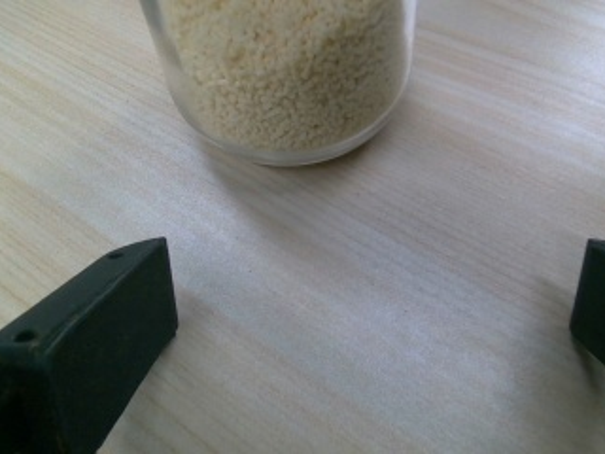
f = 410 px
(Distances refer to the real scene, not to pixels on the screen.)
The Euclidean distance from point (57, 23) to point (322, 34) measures 16.0 cm.
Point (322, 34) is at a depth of 10.6 cm.
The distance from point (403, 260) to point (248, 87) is 7.0 cm.
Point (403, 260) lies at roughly 13.1 cm from the camera.
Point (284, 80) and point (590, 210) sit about 11.0 cm from each other.
